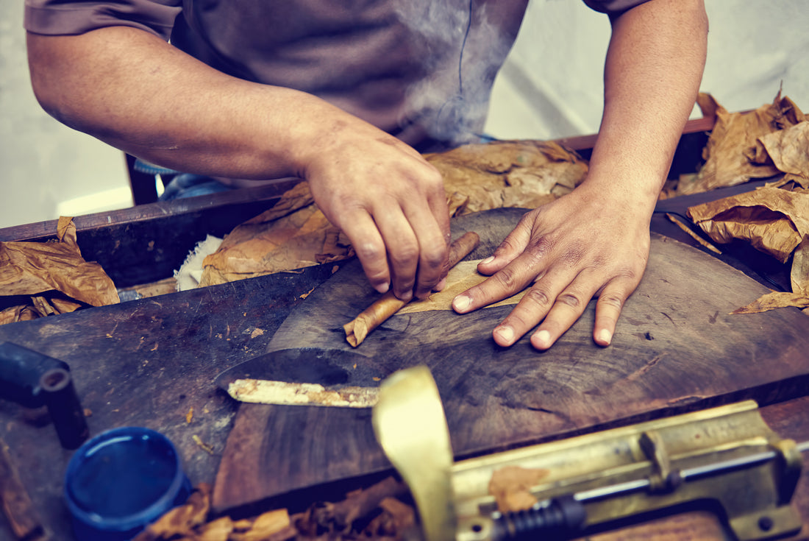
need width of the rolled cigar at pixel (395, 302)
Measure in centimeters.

1.6 cm

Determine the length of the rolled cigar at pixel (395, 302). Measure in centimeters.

14.5 cm

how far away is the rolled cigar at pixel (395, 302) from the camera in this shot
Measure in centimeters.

58.5 cm

